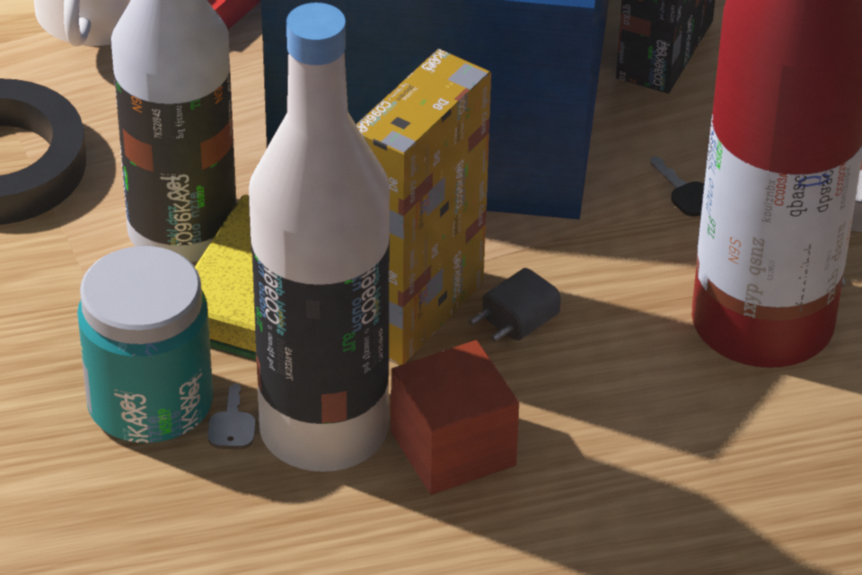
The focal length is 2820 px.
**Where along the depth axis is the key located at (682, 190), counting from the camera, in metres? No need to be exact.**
1.8 metres

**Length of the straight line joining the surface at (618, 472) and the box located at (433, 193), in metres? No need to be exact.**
0.2 metres

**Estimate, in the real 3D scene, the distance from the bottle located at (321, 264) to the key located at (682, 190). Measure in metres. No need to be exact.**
0.4 metres

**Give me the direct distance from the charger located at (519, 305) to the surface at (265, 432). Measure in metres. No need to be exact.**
0.2 metres

